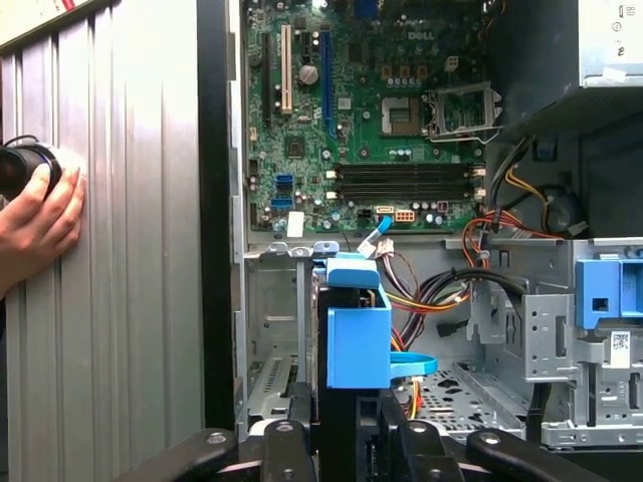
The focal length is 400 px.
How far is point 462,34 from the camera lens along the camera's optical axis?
0.403 meters

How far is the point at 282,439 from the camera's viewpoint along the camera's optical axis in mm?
103

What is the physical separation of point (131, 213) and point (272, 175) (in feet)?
0.538

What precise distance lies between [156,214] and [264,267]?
0.133 metres

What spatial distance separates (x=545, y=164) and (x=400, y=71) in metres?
0.183

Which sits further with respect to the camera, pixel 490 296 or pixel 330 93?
pixel 330 93

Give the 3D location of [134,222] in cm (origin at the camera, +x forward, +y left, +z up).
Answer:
(43.3, 20.5, 2.6)

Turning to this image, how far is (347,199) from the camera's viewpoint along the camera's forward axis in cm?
40.9

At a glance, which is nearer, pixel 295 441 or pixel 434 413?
pixel 295 441

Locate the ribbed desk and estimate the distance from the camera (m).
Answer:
(131, 251), 0.434 m

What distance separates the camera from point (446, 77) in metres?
0.406

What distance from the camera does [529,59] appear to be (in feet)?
1.083

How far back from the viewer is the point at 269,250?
270mm

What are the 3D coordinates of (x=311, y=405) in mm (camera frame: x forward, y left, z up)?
(136, 3, -55)

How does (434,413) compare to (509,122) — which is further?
(509,122)

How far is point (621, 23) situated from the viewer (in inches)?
10.60

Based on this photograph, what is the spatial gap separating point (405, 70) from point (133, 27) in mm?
300

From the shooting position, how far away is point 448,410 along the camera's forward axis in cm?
32.2
